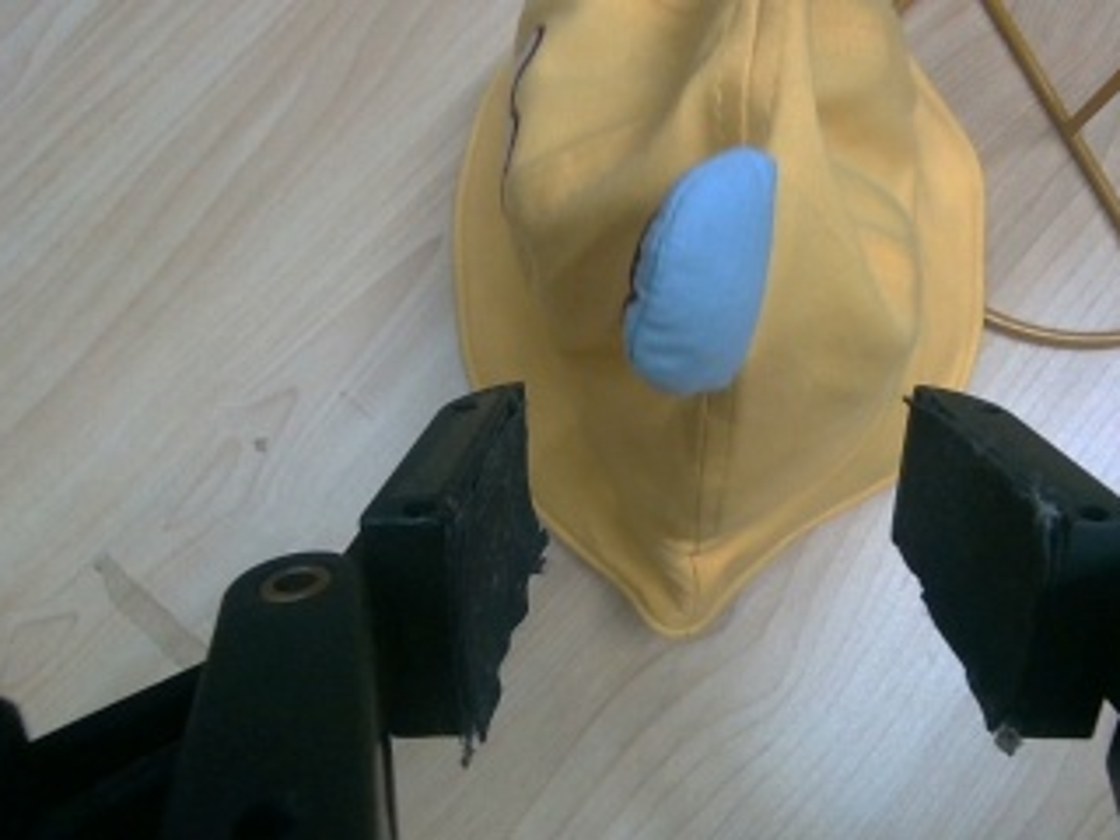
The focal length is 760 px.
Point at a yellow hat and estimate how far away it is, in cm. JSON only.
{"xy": [687, 481], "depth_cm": 17.9}
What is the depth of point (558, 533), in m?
0.244
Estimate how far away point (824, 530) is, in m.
0.250
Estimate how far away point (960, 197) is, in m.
0.256
